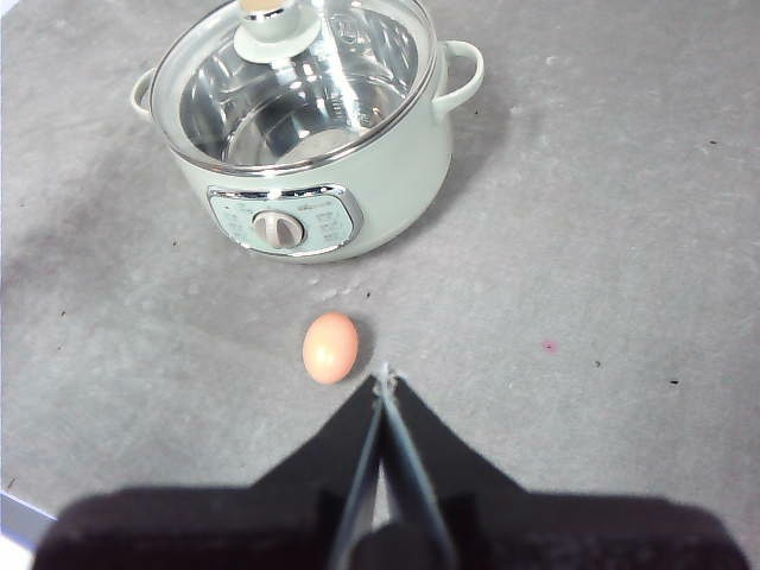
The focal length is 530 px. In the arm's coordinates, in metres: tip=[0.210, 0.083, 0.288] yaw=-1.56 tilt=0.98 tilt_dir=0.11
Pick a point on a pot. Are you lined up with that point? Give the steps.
Pot: at (392, 177)
Where the gripper would land if lowered vertically: (445, 552)
Error right in the image ~ -0.022 m
Error up in the image ~ 0.249 m
Image right, in the arm's axes = (cos(yaw), sin(yaw)) = (cos(-1.56), sin(-1.56)) = (0.011, -1.000)
Image up, in the arm's axes = (-sin(yaw), cos(yaw)) = (1.000, 0.011)
Move = error right * image right + error up * image up = -0.022 * (0.011, -1.000) + 0.249 * (1.000, 0.011) = (0.249, 0.025) m
Goal = tip + move = (0.210, 0.083) + (0.249, 0.025) = (0.459, 0.108) m
Length of the move = sqrt(0.249**2 + 0.025**2) = 0.250 m
Lined up (within 0.02 m)? 0.250 >= 0.02, so no
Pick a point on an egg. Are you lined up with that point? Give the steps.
Egg: at (329, 347)
Where the gripper would land if lowered vertically: (445, 552)
Error right in the image ~ -0.080 m
Error up in the image ~ 0.138 m
Image right, in the arm's axes = (cos(yaw), sin(yaw)) = (cos(-1.56), sin(-1.56)) = (0.011, -1.000)
Image up, in the arm's axes = (-sin(yaw), cos(yaw)) = (1.000, 0.011)
Move = error right * image right + error up * image up = -0.080 * (0.011, -1.000) + 0.138 * (1.000, 0.011) = (0.137, 0.082) m
Goal = tip + move = (0.210, 0.083) + (0.137, 0.082) = (0.347, 0.165) m
Length of the move = sqrt(0.137**2 + 0.082**2) = 0.160 m
Lined up (within 0.02 m)? 0.160 >= 0.02, so no
